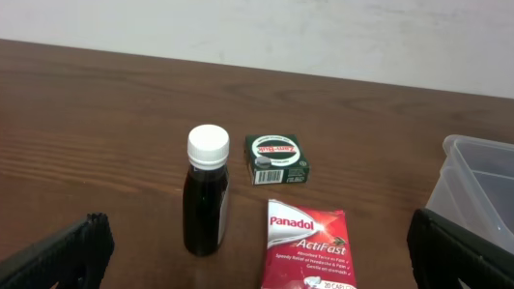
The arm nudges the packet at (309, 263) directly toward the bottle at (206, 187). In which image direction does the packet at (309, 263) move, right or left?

left

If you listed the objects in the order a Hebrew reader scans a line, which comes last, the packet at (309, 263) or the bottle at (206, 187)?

the bottle

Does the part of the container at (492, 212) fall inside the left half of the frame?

no

